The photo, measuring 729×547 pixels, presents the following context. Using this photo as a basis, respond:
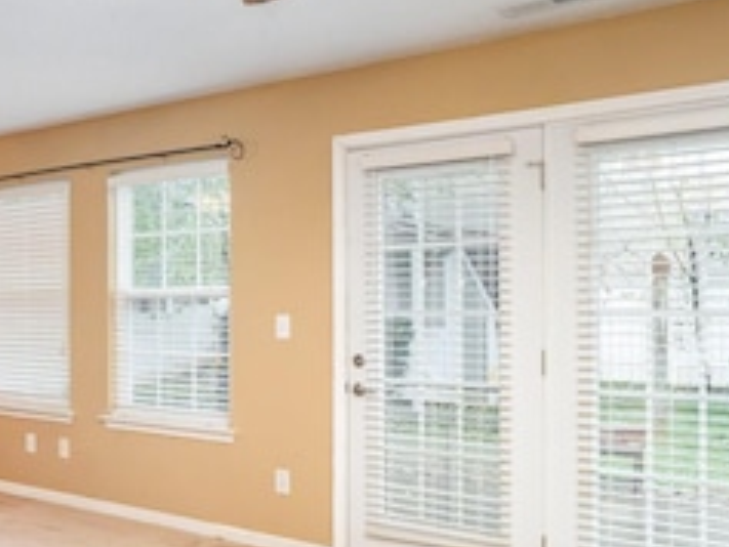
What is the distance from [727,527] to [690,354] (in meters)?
0.65

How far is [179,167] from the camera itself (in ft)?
16.4

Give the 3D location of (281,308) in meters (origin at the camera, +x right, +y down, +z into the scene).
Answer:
(-0.46, 0.19, 4.64)

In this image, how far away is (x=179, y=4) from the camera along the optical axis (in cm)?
347

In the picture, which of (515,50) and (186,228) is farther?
(186,228)

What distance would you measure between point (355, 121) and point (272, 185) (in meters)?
0.55

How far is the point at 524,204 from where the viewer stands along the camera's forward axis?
4.11m

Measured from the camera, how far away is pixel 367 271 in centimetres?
446

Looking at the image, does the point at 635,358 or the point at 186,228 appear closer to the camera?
the point at 635,358

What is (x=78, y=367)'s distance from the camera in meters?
5.34

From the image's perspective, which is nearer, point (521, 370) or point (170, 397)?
point (521, 370)

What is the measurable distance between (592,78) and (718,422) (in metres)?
1.45

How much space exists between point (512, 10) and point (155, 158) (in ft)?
7.03

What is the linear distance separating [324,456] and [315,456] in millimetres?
53

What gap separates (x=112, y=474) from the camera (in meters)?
5.14

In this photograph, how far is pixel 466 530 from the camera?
13.8 feet

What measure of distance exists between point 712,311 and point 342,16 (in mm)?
1817

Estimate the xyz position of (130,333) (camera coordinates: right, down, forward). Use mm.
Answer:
(-1424, 364, 5200)

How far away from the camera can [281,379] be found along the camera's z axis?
4628mm

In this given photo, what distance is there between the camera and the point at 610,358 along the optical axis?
12.9 feet

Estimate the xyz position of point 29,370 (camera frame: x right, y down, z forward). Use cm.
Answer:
(-224, 65, 557)
